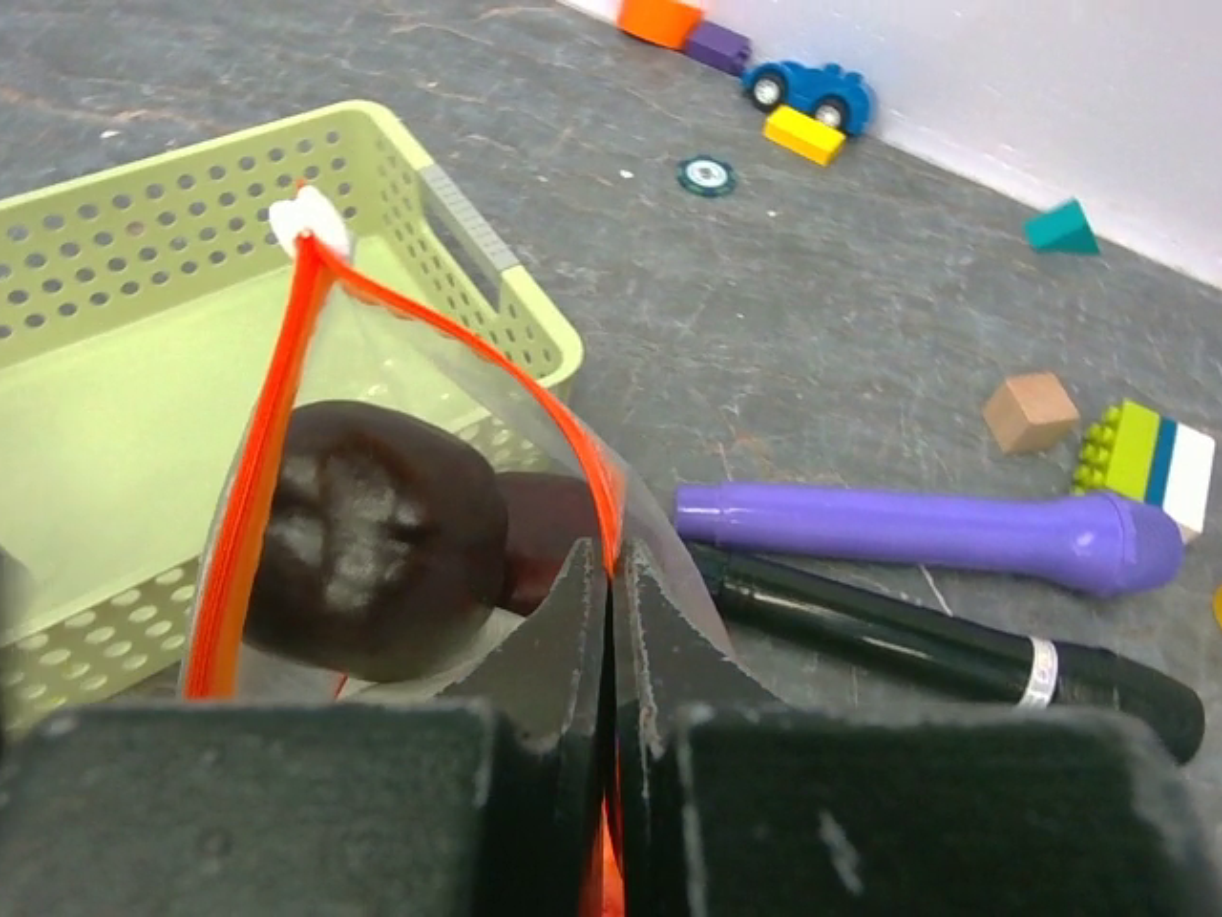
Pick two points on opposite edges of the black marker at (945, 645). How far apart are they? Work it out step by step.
Real size ~ 3.2 cm
Endpoints: (933, 689), (954, 616)
Size in the image = sqrt((954 - 933)**2 + (689 - 616)**2) = 76 px
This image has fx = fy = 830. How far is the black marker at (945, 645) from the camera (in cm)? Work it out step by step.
Distance from the camera = focal length * real size / size in the image = 830 * 3.2 / 76 = 34.9 cm
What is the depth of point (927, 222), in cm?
54.4
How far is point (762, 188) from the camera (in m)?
0.544
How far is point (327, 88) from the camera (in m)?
0.557
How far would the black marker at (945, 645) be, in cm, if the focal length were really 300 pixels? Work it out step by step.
Distance from the camera = focal length * real size / size in the image = 300 * 3.2 / 76 = 12.6 cm
